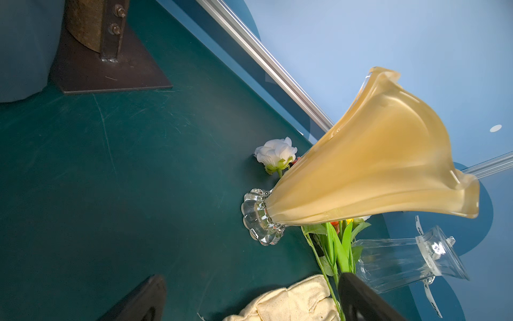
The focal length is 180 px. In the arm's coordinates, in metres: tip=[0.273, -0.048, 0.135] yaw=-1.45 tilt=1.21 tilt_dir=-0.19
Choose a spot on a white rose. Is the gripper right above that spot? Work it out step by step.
White rose: at (275, 154)
Where the gripper would land: (172, 291)
Gap right in the image ≈ 0.111 m
Gap up in the image ≈ 0.190 m
Image right, in the arm's axes = (cos(yaw), sin(yaw)) = (cos(-1.45), sin(-1.45)) = (0.121, -0.993)
Image up, in the arm's axes = (-sin(yaw), cos(yaw)) = (0.993, 0.121)
Move = gap right * image right + gap up * image up = 0.111 * (0.121, -0.993) + 0.190 * (0.993, 0.121) = (0.202, -0.087) m
Goal = tip + move = (0.273, -0.048) + (0.202, -0.087) = (0.475, -0.135) m
Distance to move = sqrt(0.202^2 + (-0.087)^2) = 0.220 m
Lined up (within 0.02 m)? 0.220 >= 0.02, so no
